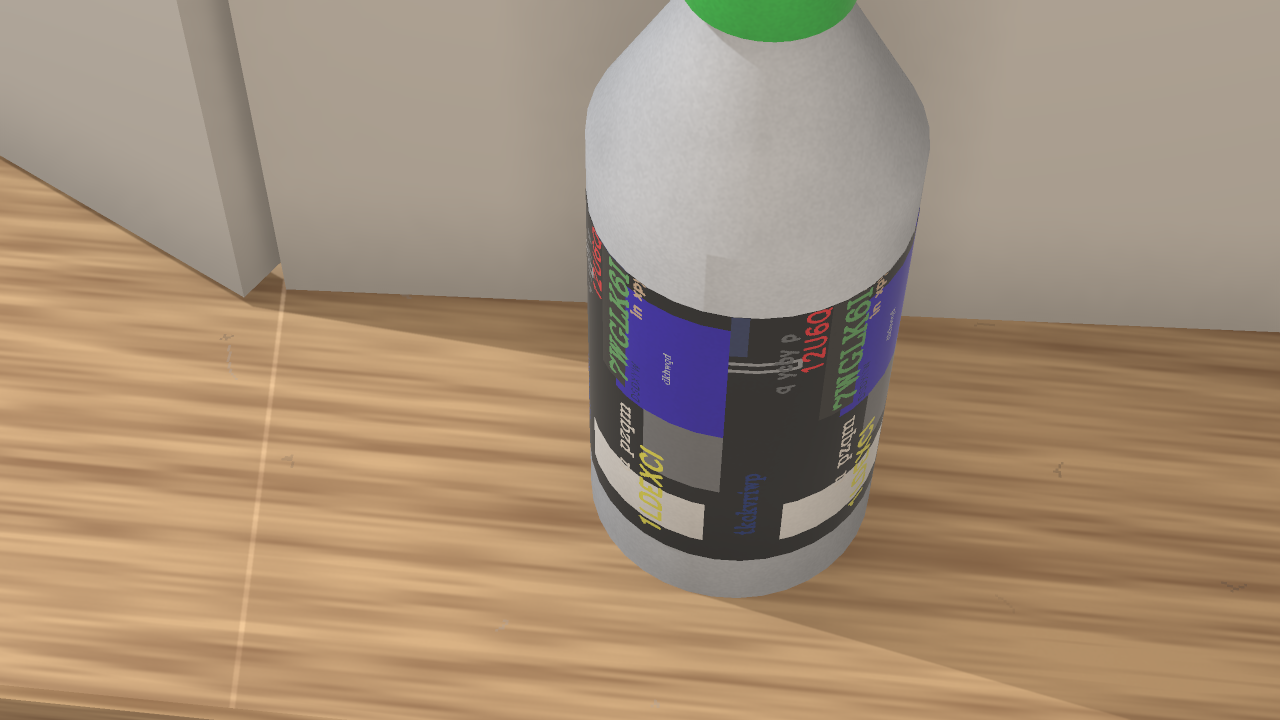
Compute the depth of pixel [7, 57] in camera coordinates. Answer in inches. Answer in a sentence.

It's roughly 18.4 inches from the lens.

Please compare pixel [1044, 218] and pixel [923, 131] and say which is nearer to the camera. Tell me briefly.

Looks like pixel [923, 131].

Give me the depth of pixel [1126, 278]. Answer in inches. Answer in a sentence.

The depth is 18.4 inches.

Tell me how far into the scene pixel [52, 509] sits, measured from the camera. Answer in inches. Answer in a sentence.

That's 17.6 inches.

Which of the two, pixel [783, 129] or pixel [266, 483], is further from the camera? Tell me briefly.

Pixel [266, 483], I'd say.

